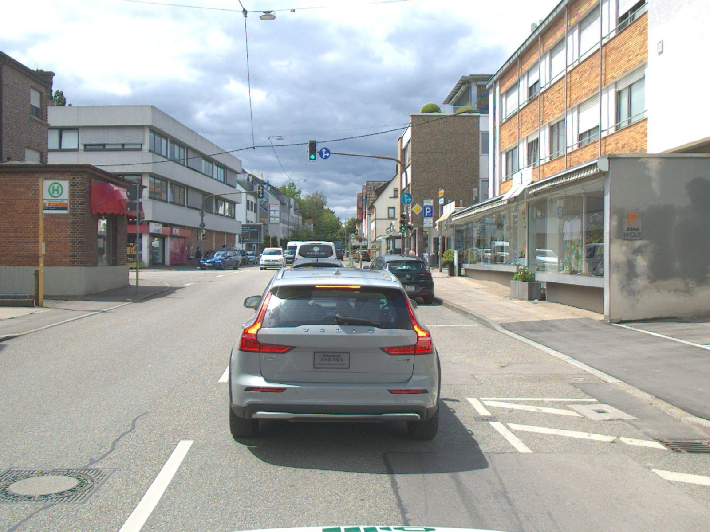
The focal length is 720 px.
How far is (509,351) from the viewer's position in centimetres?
1239

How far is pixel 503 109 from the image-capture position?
120ft

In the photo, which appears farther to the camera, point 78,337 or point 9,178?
point 9,178

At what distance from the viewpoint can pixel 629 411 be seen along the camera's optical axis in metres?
7.74

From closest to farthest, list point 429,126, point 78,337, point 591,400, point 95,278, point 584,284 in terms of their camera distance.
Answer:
point 591,400 → point 78,337 → point 584,284 → point 95,278 → point 429,126

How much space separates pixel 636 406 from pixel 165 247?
190 ft

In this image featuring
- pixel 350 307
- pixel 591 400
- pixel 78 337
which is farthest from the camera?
pixel 78 337

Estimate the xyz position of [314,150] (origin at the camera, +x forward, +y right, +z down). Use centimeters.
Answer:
(3596, -202, -551)

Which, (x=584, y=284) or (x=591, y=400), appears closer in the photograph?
(x=591, y=400)

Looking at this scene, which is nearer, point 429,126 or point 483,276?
point 483,276

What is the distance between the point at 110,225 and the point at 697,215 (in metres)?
20.7

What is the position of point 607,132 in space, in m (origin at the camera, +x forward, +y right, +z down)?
(22.71, 7.96, -4.02)

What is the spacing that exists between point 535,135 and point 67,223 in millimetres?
19213

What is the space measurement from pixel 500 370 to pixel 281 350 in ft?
17.8

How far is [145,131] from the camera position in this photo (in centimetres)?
5716

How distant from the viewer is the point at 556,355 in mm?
11849

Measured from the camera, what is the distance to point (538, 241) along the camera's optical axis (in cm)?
2322

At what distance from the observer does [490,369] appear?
34.2ft

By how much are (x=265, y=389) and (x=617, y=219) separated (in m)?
11.7

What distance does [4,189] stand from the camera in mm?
23788

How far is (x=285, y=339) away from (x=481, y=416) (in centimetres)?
289

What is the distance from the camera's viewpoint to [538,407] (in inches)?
312

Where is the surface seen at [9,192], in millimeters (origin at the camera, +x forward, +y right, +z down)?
(23754, -11547, -2344)
